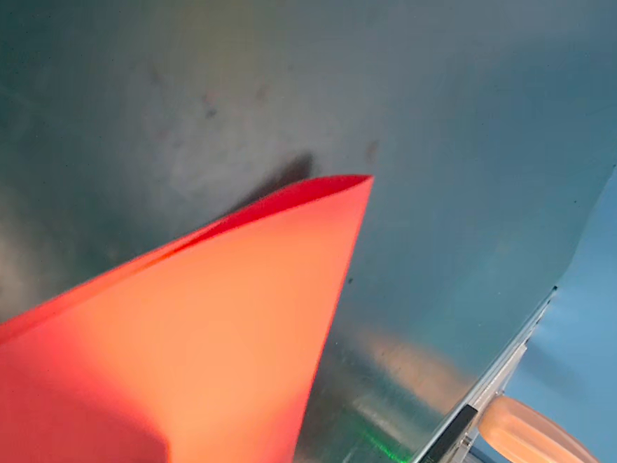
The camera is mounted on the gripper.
Depth reading at pixel (178, 301)? Roughly is fine.
7 centimetres
the depth at pixel (280, 249)? Roughly is fine.
9 centimetres
What depth does the camera see pixel (385, 356) at? Roughly is fine.
20 centimetres
